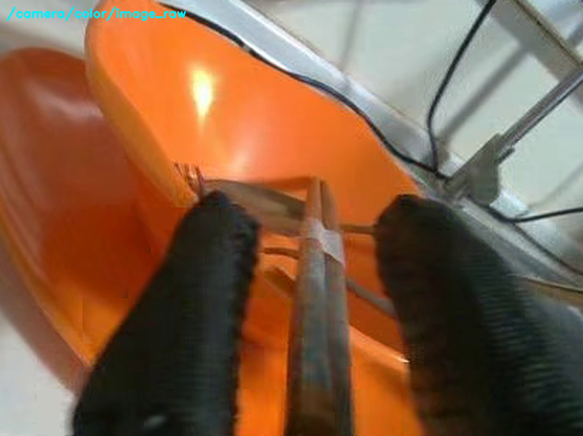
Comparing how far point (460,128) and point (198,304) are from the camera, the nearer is point (198,304).
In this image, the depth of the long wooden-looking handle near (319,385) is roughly 8.7 cm.
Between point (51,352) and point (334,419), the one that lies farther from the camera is point (51,352).
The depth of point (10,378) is 14.8 cm.
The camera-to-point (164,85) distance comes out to 23.9 cm.
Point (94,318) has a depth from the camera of 16.2 cm.
